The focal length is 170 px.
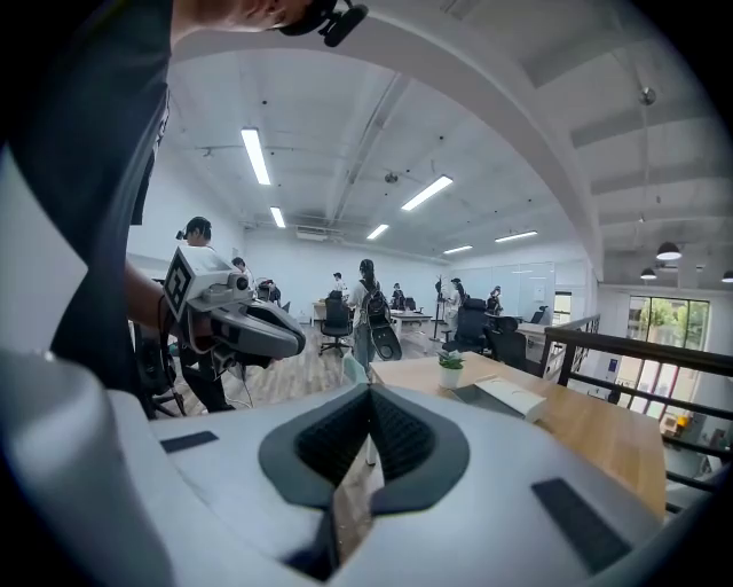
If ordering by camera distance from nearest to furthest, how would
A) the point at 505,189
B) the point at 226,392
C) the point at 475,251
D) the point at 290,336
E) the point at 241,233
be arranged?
the point at 290,336 → the point at 226,392 → the point at 505,189 → the point at 241,233 → the point at 475,251

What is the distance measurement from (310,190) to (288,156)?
3.823ft

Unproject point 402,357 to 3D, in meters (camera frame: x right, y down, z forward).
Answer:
(0.643, 1.132, 3.141)

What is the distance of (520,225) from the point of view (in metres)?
3.928

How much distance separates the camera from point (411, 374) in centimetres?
82.9

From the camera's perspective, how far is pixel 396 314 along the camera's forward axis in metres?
3.393

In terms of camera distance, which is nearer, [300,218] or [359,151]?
[359,151]

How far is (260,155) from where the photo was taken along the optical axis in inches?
65.91

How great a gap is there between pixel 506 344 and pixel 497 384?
3.723 ft

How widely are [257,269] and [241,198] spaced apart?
2187mm

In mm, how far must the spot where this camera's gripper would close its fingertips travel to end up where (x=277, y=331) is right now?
108

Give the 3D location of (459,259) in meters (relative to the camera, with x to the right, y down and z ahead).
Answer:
(3.532, -1.459, 6.161)

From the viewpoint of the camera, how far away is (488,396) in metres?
0.506

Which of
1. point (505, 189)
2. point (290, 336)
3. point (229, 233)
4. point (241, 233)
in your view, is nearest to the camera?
point (290, 336)

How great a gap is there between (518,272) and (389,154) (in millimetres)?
4952

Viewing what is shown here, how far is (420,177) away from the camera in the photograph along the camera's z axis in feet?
10.569

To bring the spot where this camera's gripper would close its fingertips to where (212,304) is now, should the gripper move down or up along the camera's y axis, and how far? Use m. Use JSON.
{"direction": "up", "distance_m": 0.045}

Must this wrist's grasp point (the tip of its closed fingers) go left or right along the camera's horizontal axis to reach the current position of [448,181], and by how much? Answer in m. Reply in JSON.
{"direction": "right", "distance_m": 1.195}

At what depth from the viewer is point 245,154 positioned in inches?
83.51

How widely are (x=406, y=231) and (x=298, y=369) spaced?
5.657m

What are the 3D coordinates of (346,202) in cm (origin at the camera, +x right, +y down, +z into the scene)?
(-57.0, -244.4, 409.7)

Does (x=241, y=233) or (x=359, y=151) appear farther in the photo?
(x=241, y=233)

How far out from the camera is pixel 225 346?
17.7cm

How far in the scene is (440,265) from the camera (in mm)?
6354

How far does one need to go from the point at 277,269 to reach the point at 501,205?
22.343ft

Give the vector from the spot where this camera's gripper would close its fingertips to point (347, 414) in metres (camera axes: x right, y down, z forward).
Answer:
(-0.003, 0.005, -0.031)
